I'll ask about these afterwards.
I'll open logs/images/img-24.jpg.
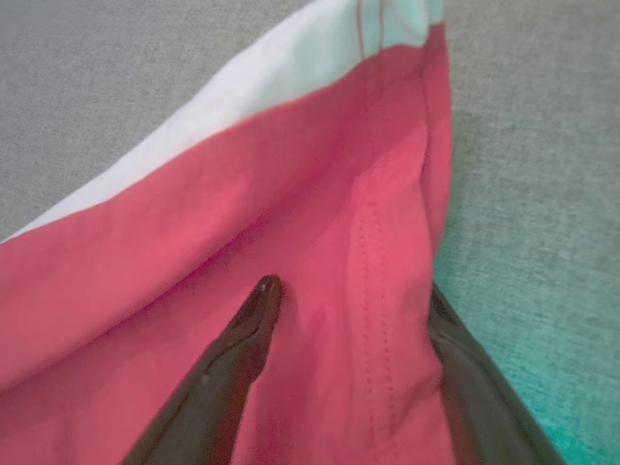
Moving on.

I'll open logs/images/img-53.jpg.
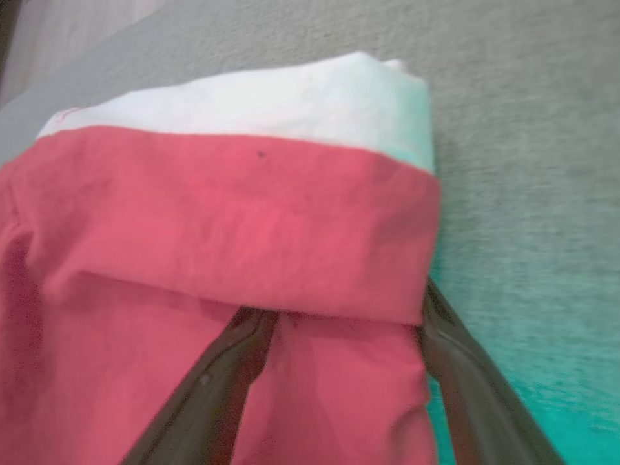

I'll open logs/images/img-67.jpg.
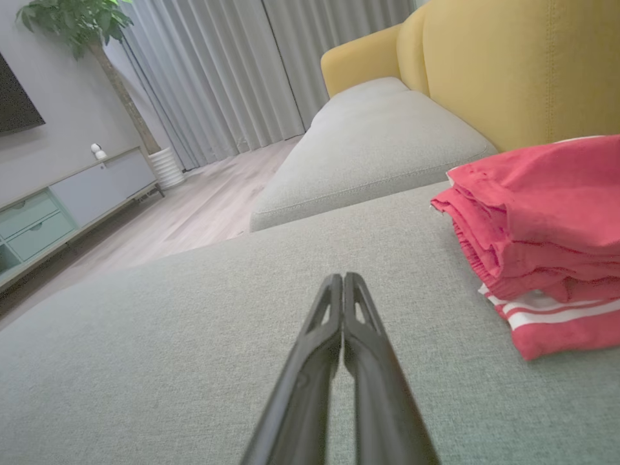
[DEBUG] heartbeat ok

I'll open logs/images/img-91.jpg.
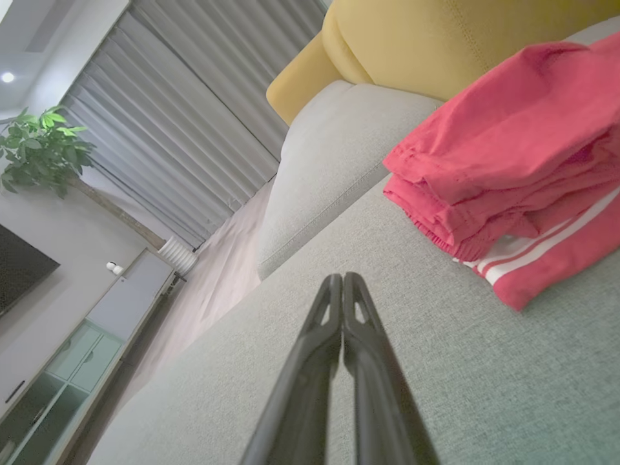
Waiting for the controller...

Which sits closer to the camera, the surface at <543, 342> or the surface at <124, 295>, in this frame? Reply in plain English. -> Going with the surface at <543, 342>.
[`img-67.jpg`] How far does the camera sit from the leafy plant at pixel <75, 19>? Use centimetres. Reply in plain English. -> About 284.0cm from the camera.
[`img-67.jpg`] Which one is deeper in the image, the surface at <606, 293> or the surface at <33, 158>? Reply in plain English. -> I'd go with the surface at <33, 158>.
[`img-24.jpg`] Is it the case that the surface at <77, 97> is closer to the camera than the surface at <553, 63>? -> no
